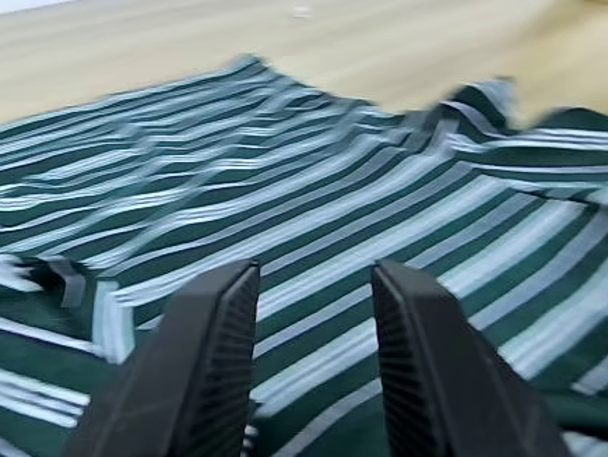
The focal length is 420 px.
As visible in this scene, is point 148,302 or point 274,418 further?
point 148,302

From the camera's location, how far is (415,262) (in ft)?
0.561

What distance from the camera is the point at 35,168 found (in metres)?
0.245

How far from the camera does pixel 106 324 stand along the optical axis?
15.5cm

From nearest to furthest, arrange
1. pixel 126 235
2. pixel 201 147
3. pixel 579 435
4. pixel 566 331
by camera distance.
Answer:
pixel 579 435 < pixel 566 331 < pixel 126 235 < pixel 201 147

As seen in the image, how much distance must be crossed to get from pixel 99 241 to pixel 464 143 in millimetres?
192

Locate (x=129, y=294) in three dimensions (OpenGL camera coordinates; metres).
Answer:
(-0.069, -0.026, -0.166)

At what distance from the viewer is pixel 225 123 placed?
0.281 m

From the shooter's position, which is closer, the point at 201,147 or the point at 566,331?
the point at 566,331

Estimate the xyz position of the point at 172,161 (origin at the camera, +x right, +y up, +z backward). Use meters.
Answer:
(-0.077, 0.039, -0.245)

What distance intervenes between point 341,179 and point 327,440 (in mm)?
133

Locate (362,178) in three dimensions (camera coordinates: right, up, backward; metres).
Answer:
(0.031, 0.026, -0.220)

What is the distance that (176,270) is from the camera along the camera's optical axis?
6.93 inches

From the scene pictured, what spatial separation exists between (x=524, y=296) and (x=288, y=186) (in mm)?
119

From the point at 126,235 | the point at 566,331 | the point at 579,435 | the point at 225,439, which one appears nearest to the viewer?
the point at 225,439

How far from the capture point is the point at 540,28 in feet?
1.281

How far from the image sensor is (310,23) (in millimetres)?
461

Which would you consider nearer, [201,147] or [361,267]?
[361,267]

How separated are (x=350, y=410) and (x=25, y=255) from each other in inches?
6.04

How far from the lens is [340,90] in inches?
12.39

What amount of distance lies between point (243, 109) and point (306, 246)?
151 millimetres

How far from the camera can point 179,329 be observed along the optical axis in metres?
0.067

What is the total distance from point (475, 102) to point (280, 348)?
0.601 ft
